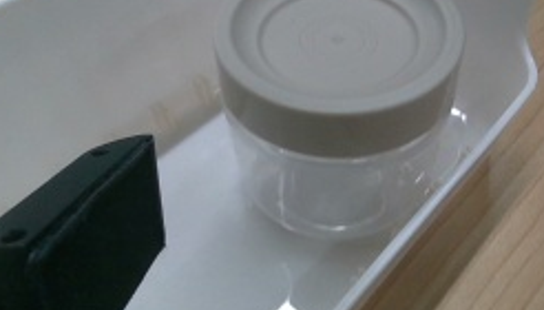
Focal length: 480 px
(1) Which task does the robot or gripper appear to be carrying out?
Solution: It appears to be either picking up a container or setting it down, although a still image does not show which.
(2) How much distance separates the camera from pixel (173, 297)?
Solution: From the viewpoint of this photo, pixel (173, 297) is 0.198 m away.
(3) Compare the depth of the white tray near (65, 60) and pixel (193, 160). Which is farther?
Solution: Of the two, the white tray near (65, 60) and pixel (193, 160), the farther is pixel (193, 160).
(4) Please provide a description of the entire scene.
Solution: A clear, round container with a greyish-beige lid stands inside a white tray. A dark gripper finger extends into view from the left. A light wooden surface is visible beyond the edge of the tray on the right.
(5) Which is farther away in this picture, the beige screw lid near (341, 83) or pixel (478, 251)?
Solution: Comparing how far the beige screw lid near (341, 83) and pixel (478, 251) are from the camera, the farther is pixel (478, 251).
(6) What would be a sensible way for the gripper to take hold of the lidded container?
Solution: Grasp it gently around its sides.
